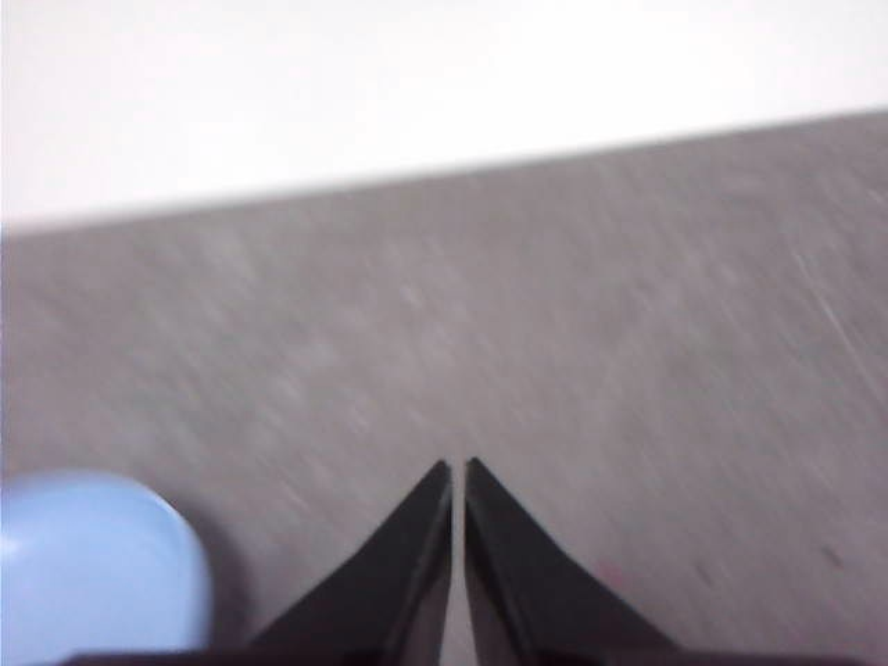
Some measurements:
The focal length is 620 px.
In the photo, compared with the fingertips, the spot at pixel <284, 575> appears lower.
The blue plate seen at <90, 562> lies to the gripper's left.
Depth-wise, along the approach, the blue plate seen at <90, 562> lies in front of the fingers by 0.14 m.
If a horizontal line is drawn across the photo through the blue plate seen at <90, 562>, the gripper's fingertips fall above it.
